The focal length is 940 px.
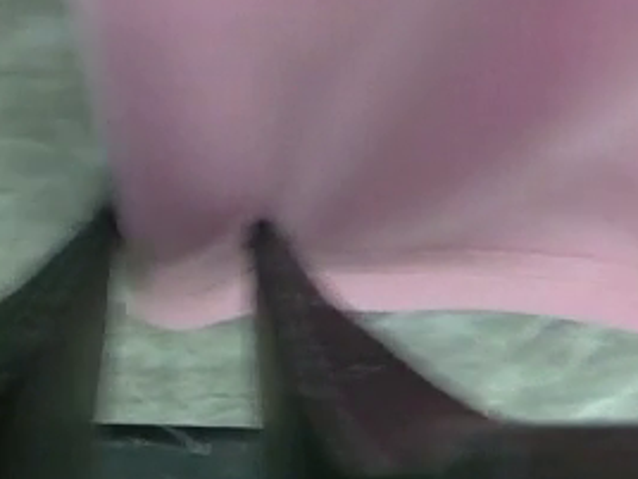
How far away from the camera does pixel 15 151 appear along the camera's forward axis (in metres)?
0.130

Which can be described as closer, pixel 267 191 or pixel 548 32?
pixel 548 32

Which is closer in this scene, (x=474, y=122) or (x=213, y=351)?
(x=474, y=122)

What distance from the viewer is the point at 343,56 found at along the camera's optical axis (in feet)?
0.384

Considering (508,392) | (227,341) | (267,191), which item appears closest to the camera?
(267,191)

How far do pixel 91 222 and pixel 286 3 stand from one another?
0.158ft

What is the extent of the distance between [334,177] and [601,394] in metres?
0.111

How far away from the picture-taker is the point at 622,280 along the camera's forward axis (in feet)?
0.534

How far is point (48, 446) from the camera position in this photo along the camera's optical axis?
9.4 cm

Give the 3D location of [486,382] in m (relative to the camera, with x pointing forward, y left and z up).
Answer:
(0.208, -0.035, -0.030)

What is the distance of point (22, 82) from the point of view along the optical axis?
11.9 cm

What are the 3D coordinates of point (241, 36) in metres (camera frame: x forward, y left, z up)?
(0.113, 0.010, 0.025)

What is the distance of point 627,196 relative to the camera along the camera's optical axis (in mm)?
145

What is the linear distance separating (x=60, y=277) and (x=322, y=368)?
40mm

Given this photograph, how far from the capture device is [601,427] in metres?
0.036

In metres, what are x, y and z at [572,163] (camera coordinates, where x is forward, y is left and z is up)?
(0.137, -0.036, 0.011)

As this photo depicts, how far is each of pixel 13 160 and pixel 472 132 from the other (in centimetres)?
6.6

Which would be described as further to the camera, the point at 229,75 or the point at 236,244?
the point at 236,244

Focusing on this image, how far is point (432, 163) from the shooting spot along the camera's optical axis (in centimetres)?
13.4

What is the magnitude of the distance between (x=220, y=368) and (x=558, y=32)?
10.4cm

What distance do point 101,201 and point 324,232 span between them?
0.115ft

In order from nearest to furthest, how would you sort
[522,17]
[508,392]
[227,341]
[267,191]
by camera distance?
[522,17], [267,191], [227,341], [508,392]

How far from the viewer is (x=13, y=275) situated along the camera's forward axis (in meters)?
0.156
